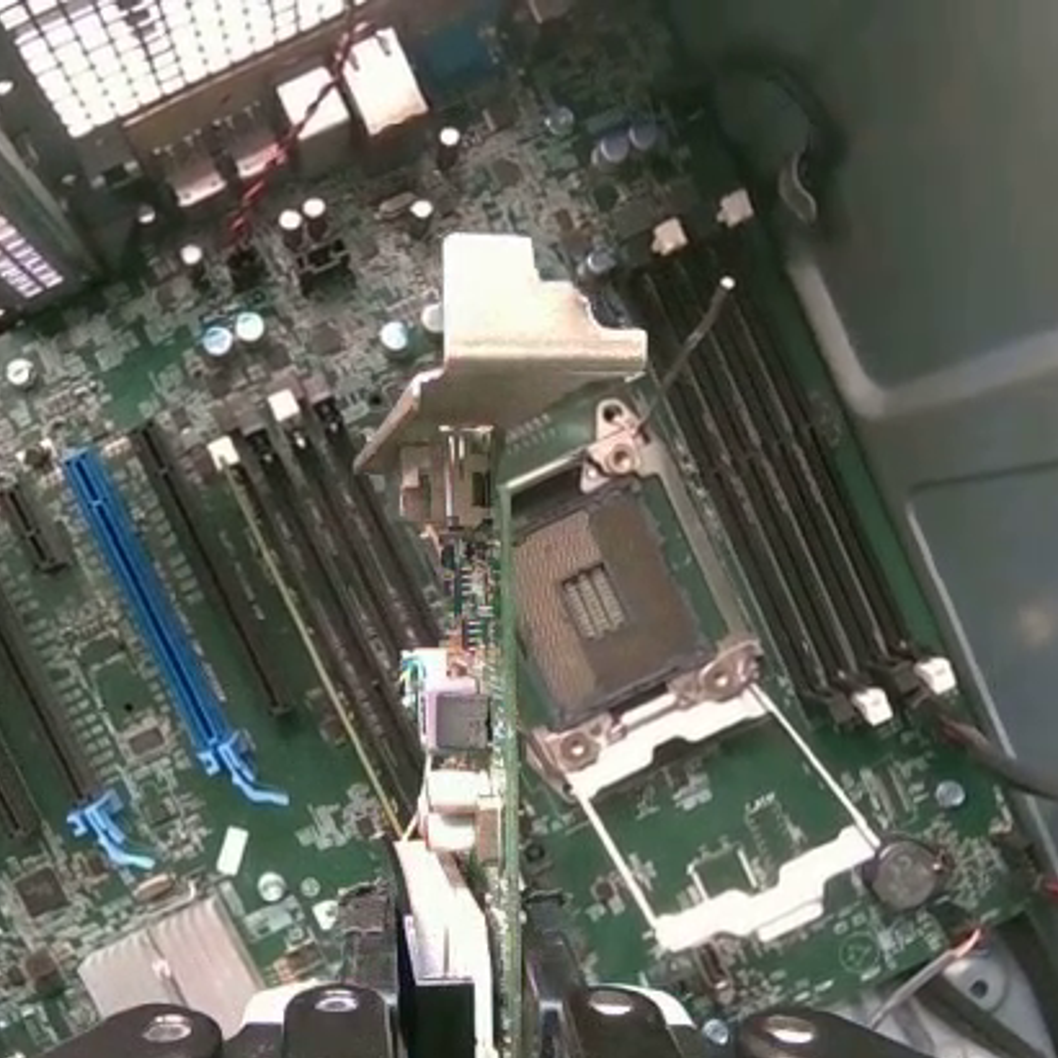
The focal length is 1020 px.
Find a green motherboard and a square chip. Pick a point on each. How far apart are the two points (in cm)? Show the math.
Green motherboard: at (176, 349), depth ≈ 28.9 cm
Square chip: at (607, 620), depth ≈ 29.5 cm
Offset in the image plane ≈ 14.6 cm
Depth offset = 29.5 - 28.9 = 0.6 cm
Distance = √(offset in the image plane² + depth offset²) = √(14.6² + 0.6²) = 14.6 cm
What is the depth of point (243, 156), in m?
0.272
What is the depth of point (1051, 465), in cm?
22.9
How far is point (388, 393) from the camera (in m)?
0.291
